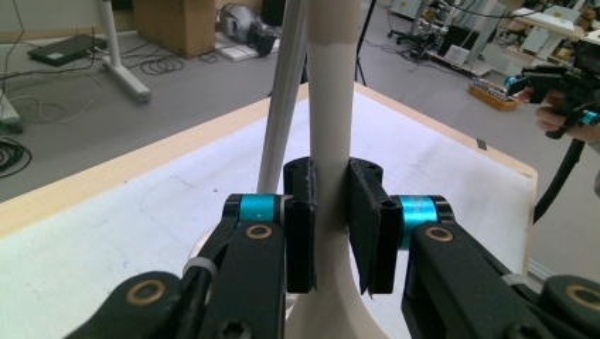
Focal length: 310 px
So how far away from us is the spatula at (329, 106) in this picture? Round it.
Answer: Its depth is about 9 centimeters.
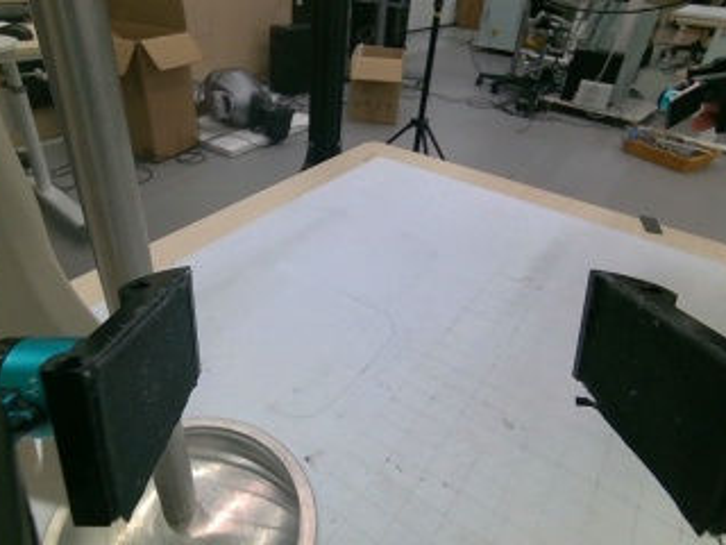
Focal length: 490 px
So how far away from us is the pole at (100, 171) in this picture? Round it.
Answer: Its depth is about 15 centimeters.
